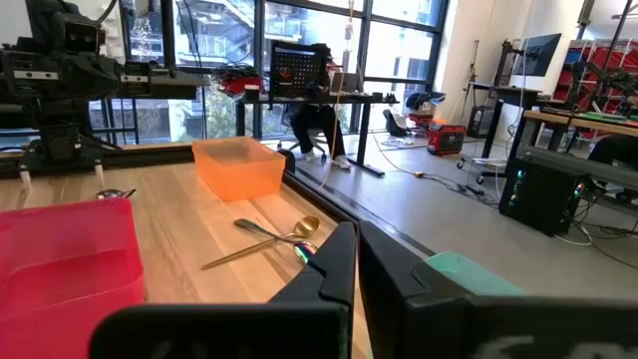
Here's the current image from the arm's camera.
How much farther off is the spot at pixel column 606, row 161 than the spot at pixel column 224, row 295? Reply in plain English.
Close to 227 centimeters.
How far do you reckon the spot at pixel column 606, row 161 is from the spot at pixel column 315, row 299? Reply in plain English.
I get 343 centimeters.
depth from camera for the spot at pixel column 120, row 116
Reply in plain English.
Looks like 304 centimeters.
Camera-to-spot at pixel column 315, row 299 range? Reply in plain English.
Approximately 6 centimeters.
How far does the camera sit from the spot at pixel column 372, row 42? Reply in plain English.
About 452 centimeters from the camera.
